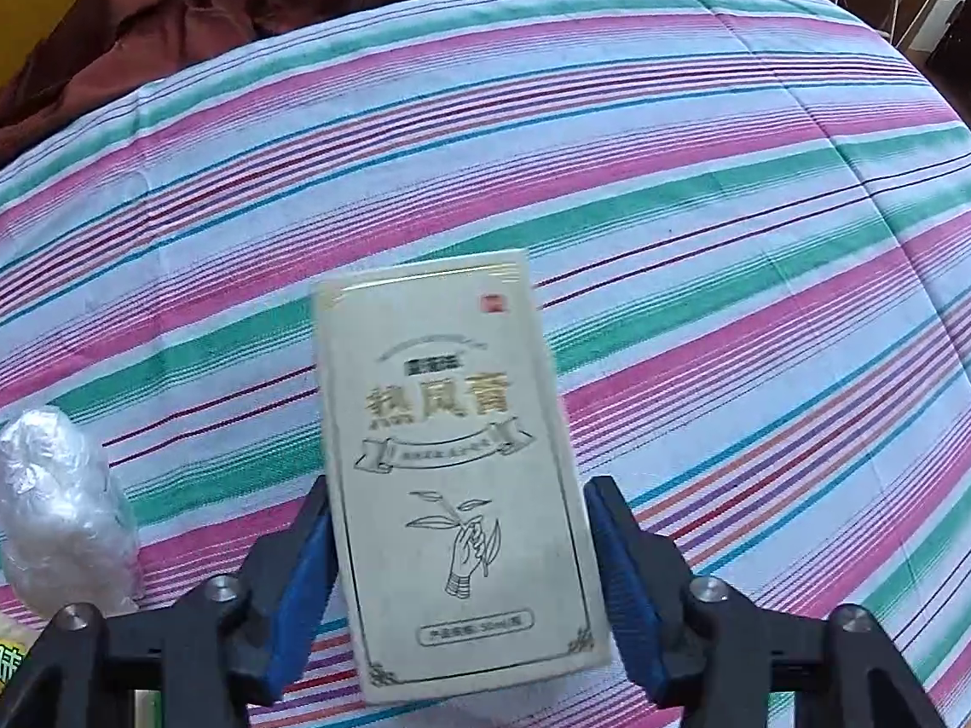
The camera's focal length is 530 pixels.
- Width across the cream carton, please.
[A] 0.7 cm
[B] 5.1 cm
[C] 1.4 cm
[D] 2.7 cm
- B
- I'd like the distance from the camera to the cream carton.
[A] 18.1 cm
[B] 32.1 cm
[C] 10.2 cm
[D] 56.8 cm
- C
